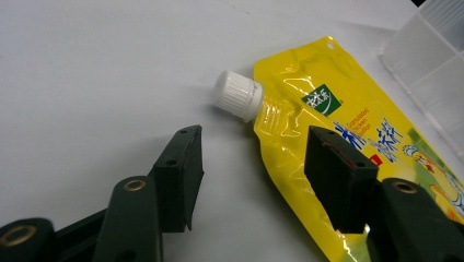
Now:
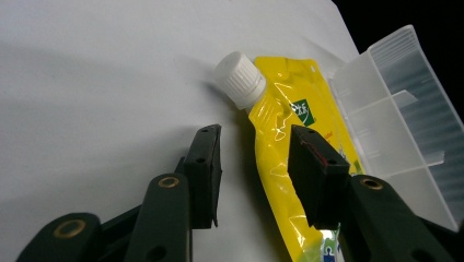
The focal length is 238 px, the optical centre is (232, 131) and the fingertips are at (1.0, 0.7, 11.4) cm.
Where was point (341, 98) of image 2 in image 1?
[398, 72]
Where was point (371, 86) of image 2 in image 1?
[432, 49]
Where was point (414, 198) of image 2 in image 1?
out of view
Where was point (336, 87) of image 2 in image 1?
[388, 62]
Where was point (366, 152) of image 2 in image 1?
[443, 125]
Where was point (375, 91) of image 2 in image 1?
[439, 52]
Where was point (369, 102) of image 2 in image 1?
[434, 67]
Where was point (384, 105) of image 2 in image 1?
[454, 66]
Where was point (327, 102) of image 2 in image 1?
[356, 76]
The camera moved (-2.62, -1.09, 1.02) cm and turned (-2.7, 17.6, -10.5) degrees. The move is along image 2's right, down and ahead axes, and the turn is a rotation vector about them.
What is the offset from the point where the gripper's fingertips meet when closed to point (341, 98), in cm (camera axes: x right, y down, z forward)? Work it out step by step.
In image 1: (398, 72)
Lens distortion: small
Corrected for the turn = (398, 72) rotated by (2.7, -17.6, 10.5) degrees = (315, 91)
Shift in x = 315 - 341 = -26 px
Pixels from centre = 315 - 232 = 83 px
Depth = (focal length * move right - pixels from centre * move ahead) / shift = (238 * (-2.62) - 83 * 1.02) / (-26) = (-623.56 - 84.66) / (-26) = -708.22 / (-26) = 27.2 cm
Right of the camera = (x - centre x) * depth / focal length = (341 - 232) * 27.2 / 238 = 12.5 cm
Down from the camera = (y - centre y) * depth / focal length = (98 - 131) * 27.2 / 238 = -3.8 cm
Offset = (right, down, depth) - fingertips = (12.5, -3.8, 27.2) - (1.0, 0.7, 11.4) = (11.5, -4.5, 15.8) cm
Between the fingers? no
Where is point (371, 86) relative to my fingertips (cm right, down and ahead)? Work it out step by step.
In image 1: (432, 49)
Lens distortion: small
Corrected for the turn = (432, 49) rotated by (2.7, -17.6, 10.5) degrees = (342, 78)
Shift in x = 342 - 371 = -29 px
Pixels from centre = 342 - 232 = 110 px
Depth = (focal length * move right - pixels from centre * move ahead) / shift = (238 * (-2.62) - 110 * 1.02) / (-29) = (-623.56 - 112.2) / (-29) = -735.76 / (-29) = 25.4 cm
Right of the camera: about 15.0 cm
Down from the camera: about -4.8 cm
Offset = (right, down, depth) - fingertips = (15.0, -4.8, 25.4) - (1.0, 0.7, 11.4) = (14.0, -5.5, 14.0) cm
Between the fingers? no
